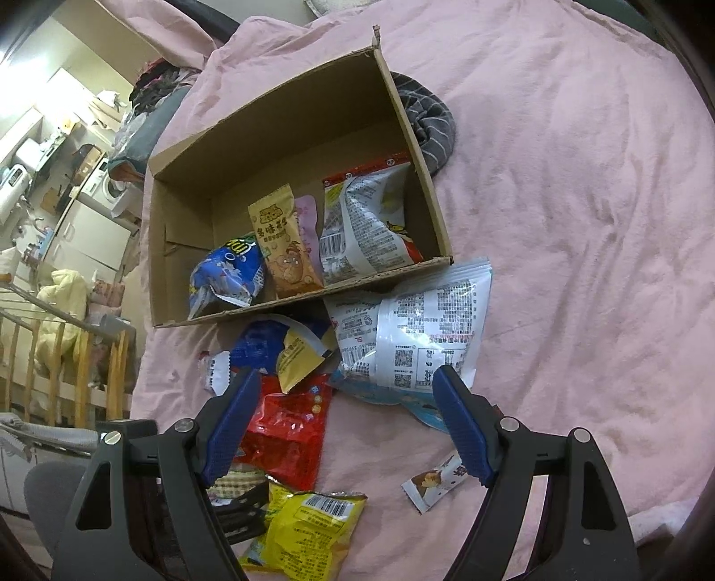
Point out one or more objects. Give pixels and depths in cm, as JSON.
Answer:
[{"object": "grey striped cloth", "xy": [428, 120], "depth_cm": 23.8}, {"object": "large silver-white bag", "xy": [416, 326], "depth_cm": 15.0}, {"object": "small wrapper", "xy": [439, 485], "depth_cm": 14.0}, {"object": "cardboard box", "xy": [188, 191], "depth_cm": 29.8}]

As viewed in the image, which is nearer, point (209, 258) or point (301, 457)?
point (301, 457)

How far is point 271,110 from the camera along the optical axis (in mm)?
205

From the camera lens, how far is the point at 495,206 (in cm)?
21.2

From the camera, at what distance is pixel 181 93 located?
55.8cm

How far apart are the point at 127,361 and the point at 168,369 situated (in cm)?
136.4

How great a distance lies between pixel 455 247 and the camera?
8.63 inches

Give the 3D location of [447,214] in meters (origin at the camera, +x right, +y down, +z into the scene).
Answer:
(0.093, -0.076, 0.235)

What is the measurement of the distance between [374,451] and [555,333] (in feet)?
0.53

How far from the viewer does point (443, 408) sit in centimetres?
9.7

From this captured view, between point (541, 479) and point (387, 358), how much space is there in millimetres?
142

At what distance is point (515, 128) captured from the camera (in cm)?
22.1

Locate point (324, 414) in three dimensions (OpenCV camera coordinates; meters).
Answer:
(-0.018, 0.094, 0.209)

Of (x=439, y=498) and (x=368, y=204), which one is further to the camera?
(x=368, y=204)

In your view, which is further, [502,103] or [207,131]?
[502,103]

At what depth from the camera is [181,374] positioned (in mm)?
301

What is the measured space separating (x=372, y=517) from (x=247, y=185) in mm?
373

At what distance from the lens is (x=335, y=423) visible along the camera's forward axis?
206mm
